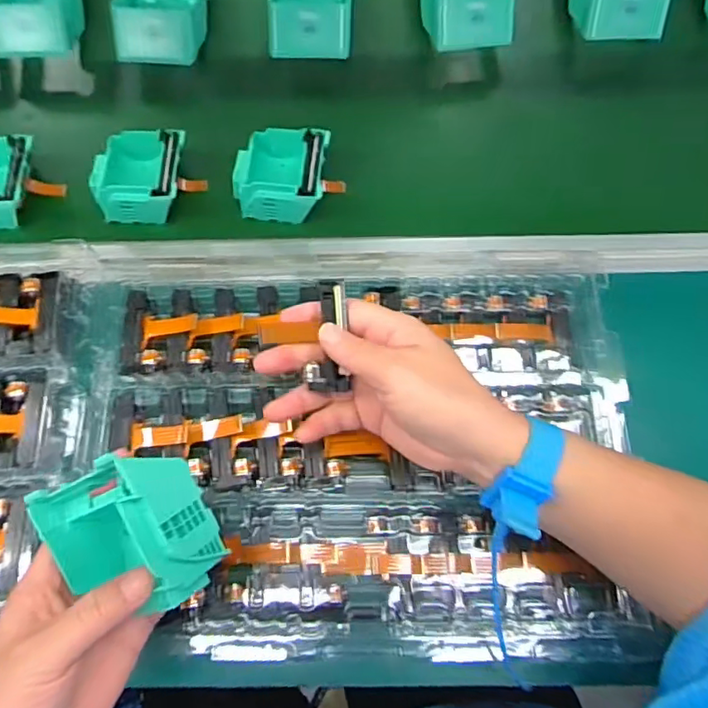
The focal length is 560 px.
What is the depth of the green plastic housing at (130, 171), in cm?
48.9
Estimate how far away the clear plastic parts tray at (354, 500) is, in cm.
38.9
